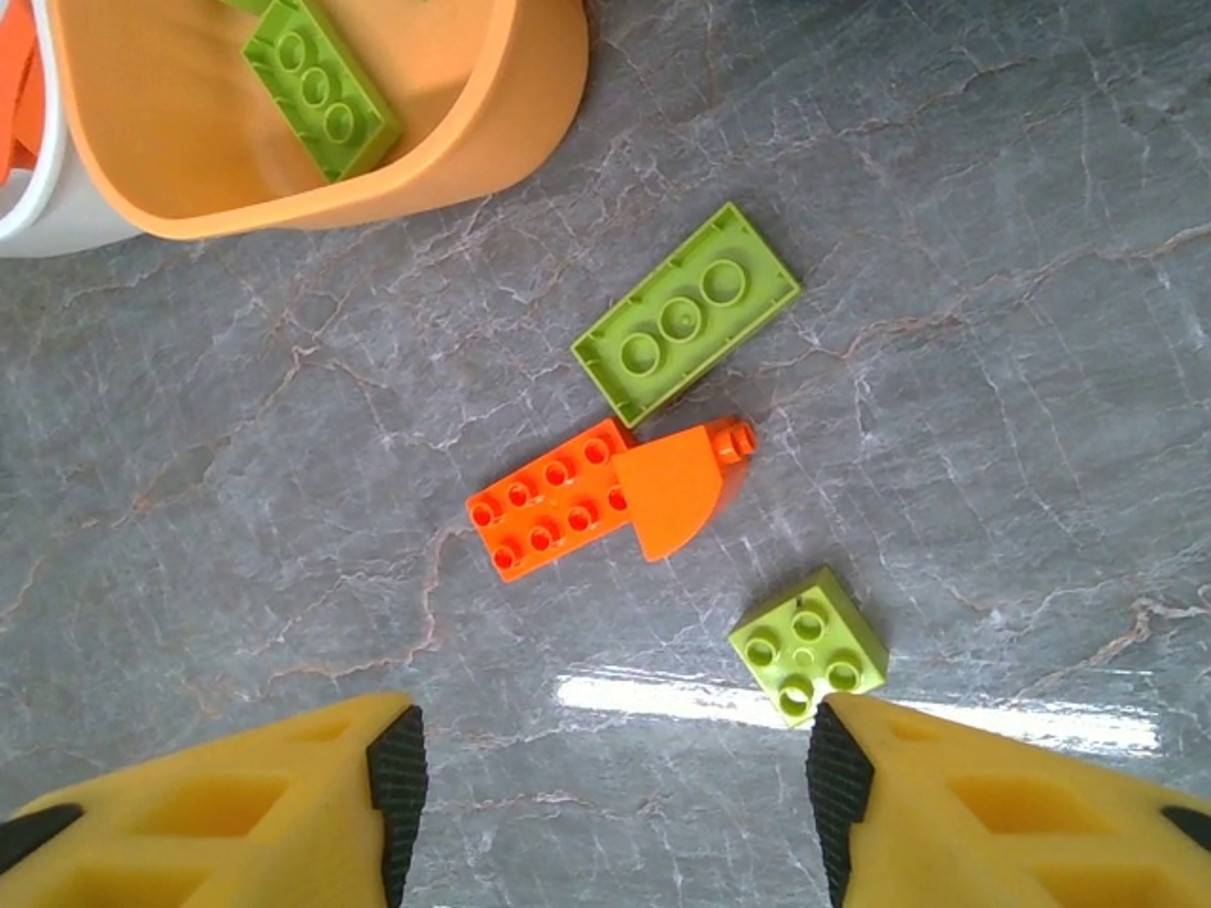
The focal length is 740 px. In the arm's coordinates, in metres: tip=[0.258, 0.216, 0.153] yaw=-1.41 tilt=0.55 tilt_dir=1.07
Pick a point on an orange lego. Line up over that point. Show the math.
Orange lego: at (606, 498)
Going straight down, the gripper lands at: (819, 513)
Offset right in the picture ≈ -0.061 m
Offset up in the picture ≈ 0.002 m
Picture right, in the arm's axes = (cos(yaw), sin(yaw)) = (cos(-1.41), sin(-1.41)) = (0.160, -0.987)
Picture up, in the arm's axes = (-sin(yaw), cos(yaw)) = (0.987, 0.160)
Move = offset right × picture right + offset up × picture up = -0.061 × (0.160, -0.987) + 0.002 × (0.987, 0.160) = (-0.008, 0.061) m
Target = tip + move = (0.258, 0.216) + (-0.008, 0.061) = (0.250, 0.277) m
Distance to move = √((-0.008)² + 0.061²) = 0.062 m
Lined up before moving (within 0.02 m)? 0.062 ≥ 0.02, so no
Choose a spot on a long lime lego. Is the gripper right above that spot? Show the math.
Long lime lego: at (684, 337)
Going straight down, the gripper lands at: (819, 513)
Offset right in the picture ≈ -0.038 m
Offset up in the picture ≈ 0.051 m
Picture right, in the arm's axes = (cos(yaw), sin(yaw)) = (cos(-1.41), sin(-1.41)) = (0.160, -0.987)
Picture up, in the arm's axes = (-sin(yaw), cos(yaw)) = (0.987, 0.160)
Move = offset right × picture right + offset up × picture up = -0.038 × (0.160, -0.987) + 0.051 × (0.987, 0.160) = (0.044, 0.046) m
Target = tip + move = (0.258, 0.216) + (0.044, 0.046) = (0.302, 0.262) m
Distance to move = √(0.044² + 0.046²) = 0.064 m
Lined up (within 0.02 m)? 0.064 ≥ 0.02, so no
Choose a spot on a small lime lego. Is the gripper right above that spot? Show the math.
Small lime lego: at (810, 649)
Going straight down, the gripper lands at: (819, 513)
Offset right in the picture ≈ 0.001 m
Offset up in the picture ≈ -0.035 m
Picture right, in the arm's axes = (cos(yaw), sin(yaw)) = (cos(-1.41), sin(-1.41)) = (0.160, -0.987)
Picture up, in the arm's axes = (-sin(yaw), cos(yaw)) = (0.987, 0.160)
Move = offset right × picture right + offset up × picture up = 0.001 × (0.160, -0.987) + (-0.035) × (0.987, 0.160) = (-0.034, -0.007) m
Target = tip + move = (0.258, 0.216) + (-0.034, -0.007) = (0.224, 0.209) m
Distance to move = √((-0.034)² + (-0.007)²) = 0.035 m
Lined up (within 0.02 m)? 0.035 ≥ 0.02, so no
